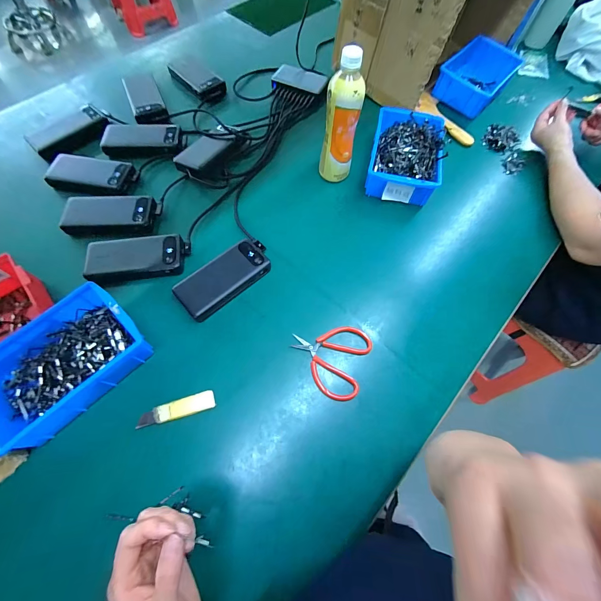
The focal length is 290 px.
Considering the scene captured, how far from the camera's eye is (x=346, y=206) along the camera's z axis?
1.977 feet

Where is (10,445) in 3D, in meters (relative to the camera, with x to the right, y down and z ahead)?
(-0.342, 0.171, 0.347)

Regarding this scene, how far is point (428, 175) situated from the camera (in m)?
0.55

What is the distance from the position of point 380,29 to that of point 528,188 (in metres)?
0.46

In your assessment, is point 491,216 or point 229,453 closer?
point 229,453

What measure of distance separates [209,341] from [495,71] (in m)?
1.00

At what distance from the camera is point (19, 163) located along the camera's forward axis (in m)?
0.63

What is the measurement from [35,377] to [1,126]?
2.103ft

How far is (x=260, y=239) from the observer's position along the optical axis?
0.56 m

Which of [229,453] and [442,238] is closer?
[229,453]

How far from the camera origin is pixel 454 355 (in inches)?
18.71

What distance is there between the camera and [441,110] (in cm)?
74.8

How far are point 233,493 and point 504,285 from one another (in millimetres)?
560

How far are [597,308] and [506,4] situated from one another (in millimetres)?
794

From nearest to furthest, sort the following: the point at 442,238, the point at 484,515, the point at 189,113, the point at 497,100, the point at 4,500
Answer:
the point at 484,515 < the point at 4,500 < the point at 442,238 < the point at 189,113 < the point at 497,100

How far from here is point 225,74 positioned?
764 millimetres

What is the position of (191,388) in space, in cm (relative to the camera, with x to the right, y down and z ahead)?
(-16.6, 13.4, 44.8)

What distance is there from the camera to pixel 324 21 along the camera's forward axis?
2.824 feet

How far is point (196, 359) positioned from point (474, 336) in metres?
0.45

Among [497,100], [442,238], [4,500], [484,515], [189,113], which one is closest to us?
[484,515]

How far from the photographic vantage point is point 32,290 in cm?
44.4

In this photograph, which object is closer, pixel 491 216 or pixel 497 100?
pixel 491 216

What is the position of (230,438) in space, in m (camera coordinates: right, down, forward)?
(-0.103, 0.203, 0.434)
